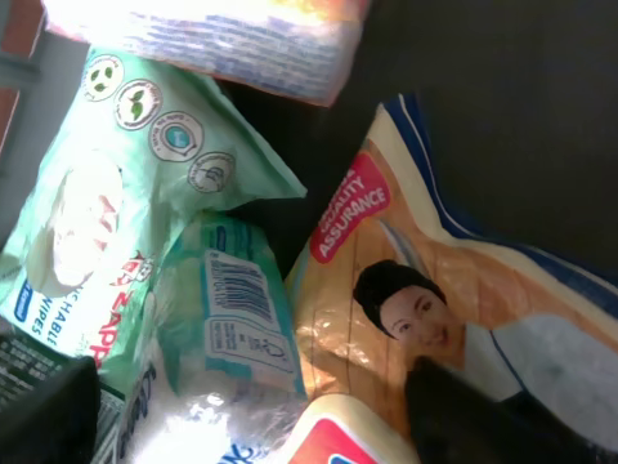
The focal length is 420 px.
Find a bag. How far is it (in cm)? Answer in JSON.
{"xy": [159, 155], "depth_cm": 11.0}
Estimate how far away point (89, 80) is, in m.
0.112
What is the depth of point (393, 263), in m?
0.100
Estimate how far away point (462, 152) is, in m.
0.129
